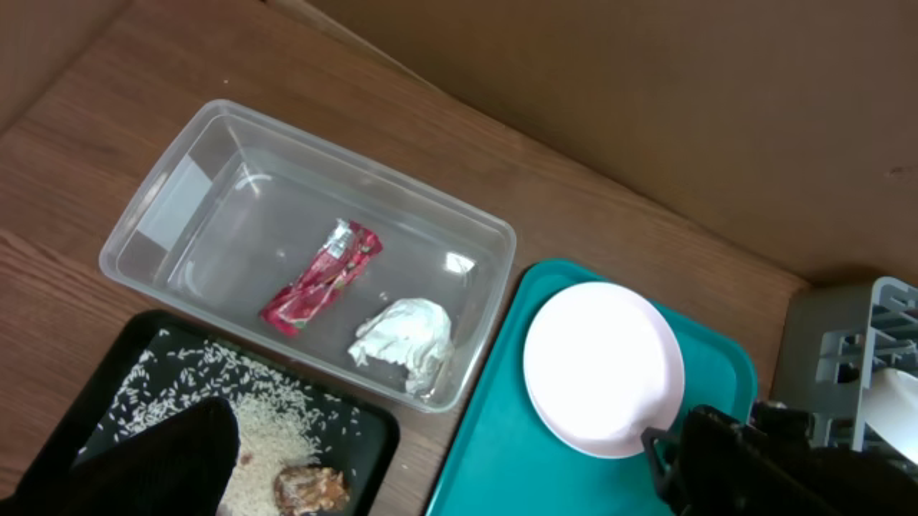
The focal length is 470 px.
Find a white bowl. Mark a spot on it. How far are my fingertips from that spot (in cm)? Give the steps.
Where the fingertips would meet: pixel (456, 424), depth: about 9.5 cm
White bowl: pixel (604, 370), depth: about 52.2 cm
Forward = object depth - fingertip depth = 52.2 - 9.5 = 42.7 cm
Right of the fingertips: about 16.2 cm
Down from the fingertips: about 9.1 cm
Total distance = sqrt(forward^2 + right^2 + down^2) = sqrt(42.7^2 + 16.2^2 + 9.1^2) = 46.6 cm
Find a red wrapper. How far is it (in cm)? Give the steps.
Pixel: (352, 245)
Edge pixels: (279, 329), (365, 228)
Span in the image = sqrt((365 - 279)^2 + (329 - 228)^2) = 133 px
True span: about 13.0 cm
Depth = focal length * true span / span in the image = 470 * 13.0 / 133 = 45.9 cm
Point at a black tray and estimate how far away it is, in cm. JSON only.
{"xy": [359, 435], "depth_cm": 46.1}
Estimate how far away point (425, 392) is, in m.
0.455
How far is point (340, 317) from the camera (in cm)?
48.8
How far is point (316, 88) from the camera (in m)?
0.565
